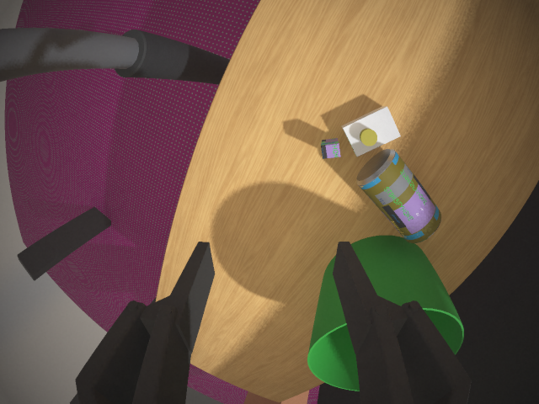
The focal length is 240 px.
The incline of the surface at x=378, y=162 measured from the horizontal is 89 deg.
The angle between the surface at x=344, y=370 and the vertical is 1 deg.
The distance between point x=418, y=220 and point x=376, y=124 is 5.1 in.
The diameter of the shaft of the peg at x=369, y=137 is 0.8 in.
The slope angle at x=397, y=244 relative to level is 86 deg.
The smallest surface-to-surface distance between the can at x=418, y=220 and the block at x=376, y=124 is 0.3 in.
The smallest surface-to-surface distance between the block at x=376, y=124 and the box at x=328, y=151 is 0.5 in.
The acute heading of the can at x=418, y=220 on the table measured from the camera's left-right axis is 41 deg.
